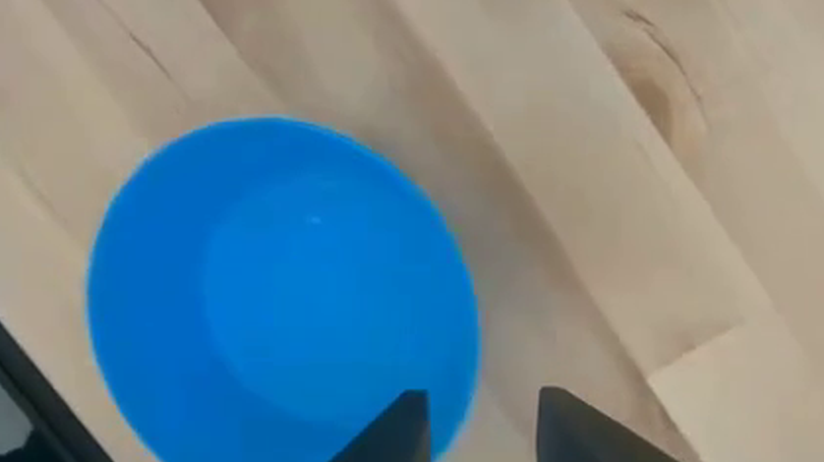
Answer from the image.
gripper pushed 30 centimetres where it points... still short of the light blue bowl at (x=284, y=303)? no
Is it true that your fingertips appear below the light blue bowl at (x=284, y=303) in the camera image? yes
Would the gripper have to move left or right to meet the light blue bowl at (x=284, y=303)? left
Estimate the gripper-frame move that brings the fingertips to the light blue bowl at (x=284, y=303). 6.2 centimetres left, 2.3 centimetres down, 11.8 centimetres forward
